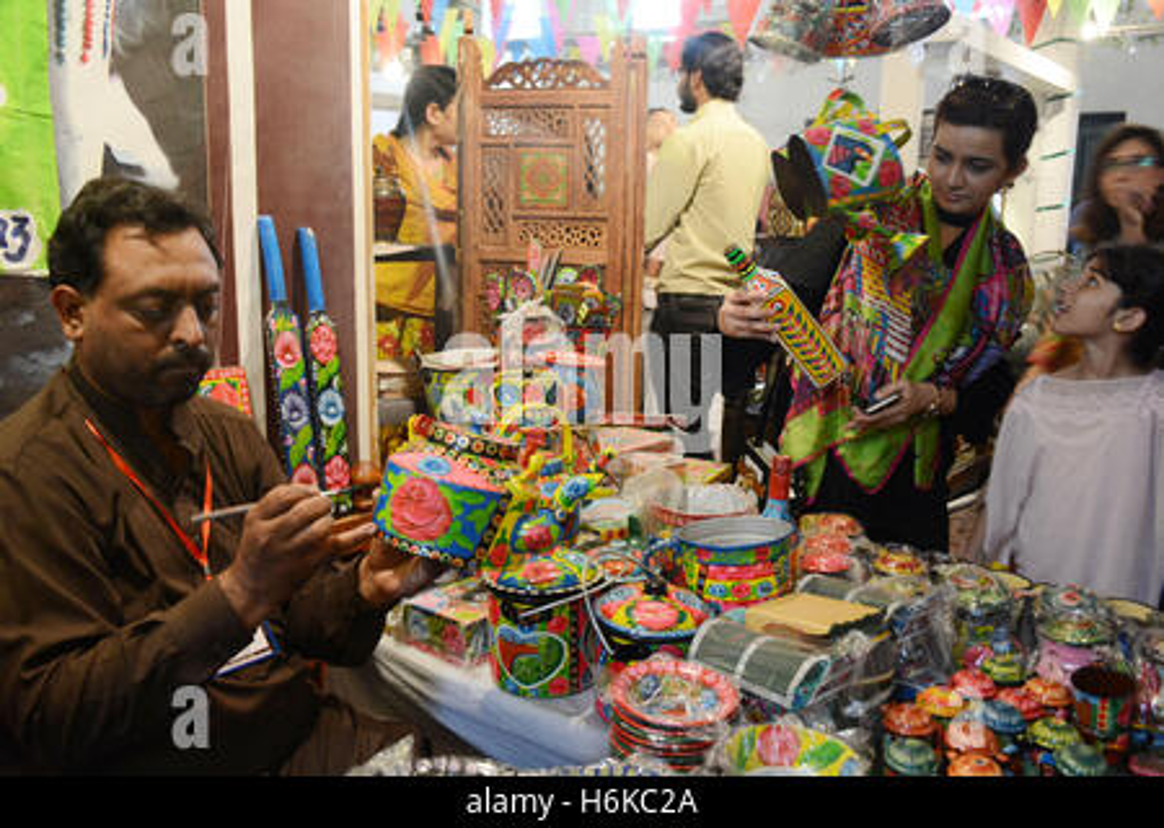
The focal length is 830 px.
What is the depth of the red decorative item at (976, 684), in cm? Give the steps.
Edge pixels: (949, 683), (997, 687)
Real span ≈ 6.3 cm
Span in the image = √((997 − 949)² + (687 − 683)²) = 48 px
Distance = focal length × real span / span in the image = 830 × 6.3 / 48 = 108.9 cm
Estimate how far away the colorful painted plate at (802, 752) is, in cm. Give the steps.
Edge pixels: (718, 755), (863, 757)
Real span ≈ 16.2 cm
Span in the image = √((863 − 718)² + (757 − 755)²) = 145 px
Distance = focal length × real span / span in the image = 830 × 16.2 / 145 = 92.7 cm
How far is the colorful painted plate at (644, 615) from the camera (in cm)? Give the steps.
Edge pixels: (591, 607), (710, 615)
Real span ≈ 17.4 cm
Span in the image = √((710 − 591)² + (615 − 607)²) = 119 px
Distance = focal length × real span / span in the image = 830 × 17.4 / 119 = 121.4 cm
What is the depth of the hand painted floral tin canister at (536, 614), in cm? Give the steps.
Edge pixels: (549, 550), (549, 699)
Real span ≈ 21.5 cm
Span in the image = 699 − 550 = 149 px
Distance = focal length × real span / span in the image = 830 × 21.5 / 149 = 119.8 cm
